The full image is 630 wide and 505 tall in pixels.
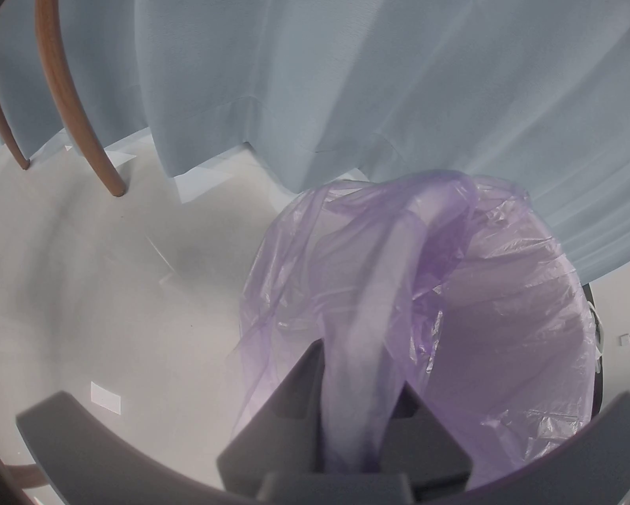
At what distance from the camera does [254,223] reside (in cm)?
30.3

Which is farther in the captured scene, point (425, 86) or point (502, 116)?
point (425, 86)

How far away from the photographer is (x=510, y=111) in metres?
0.134

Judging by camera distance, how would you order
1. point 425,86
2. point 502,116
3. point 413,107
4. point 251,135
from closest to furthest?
point 502,116
point 425,86
point 413,107
point 251,135

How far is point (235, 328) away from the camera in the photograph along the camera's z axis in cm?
24.6

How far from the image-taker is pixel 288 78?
189 mm

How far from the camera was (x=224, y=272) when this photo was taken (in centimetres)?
26.6

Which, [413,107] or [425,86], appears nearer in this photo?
[425,86]

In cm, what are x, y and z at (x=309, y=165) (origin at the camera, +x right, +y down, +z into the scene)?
(-1.0, -11.8, 26.4)

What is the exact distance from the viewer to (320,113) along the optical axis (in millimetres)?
193

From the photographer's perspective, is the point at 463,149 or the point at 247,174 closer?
the point at 463,149

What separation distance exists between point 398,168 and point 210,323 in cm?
37.1

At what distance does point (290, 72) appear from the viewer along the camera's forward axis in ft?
0.597

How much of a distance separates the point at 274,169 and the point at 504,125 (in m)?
0.343

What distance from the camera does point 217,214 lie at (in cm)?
29.2

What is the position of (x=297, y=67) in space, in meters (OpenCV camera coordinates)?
(-0.025, -0.199, 0.171)

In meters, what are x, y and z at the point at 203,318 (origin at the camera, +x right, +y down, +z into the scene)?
(-0.140, 0.084, 0.239)

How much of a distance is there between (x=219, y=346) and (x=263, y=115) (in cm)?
32.3

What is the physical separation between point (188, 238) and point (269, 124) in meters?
0.201

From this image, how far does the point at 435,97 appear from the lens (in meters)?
0.206

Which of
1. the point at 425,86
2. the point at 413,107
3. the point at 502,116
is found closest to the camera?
the point at 502,116

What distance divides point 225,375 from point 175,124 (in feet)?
1.003

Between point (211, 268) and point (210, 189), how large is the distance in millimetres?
130
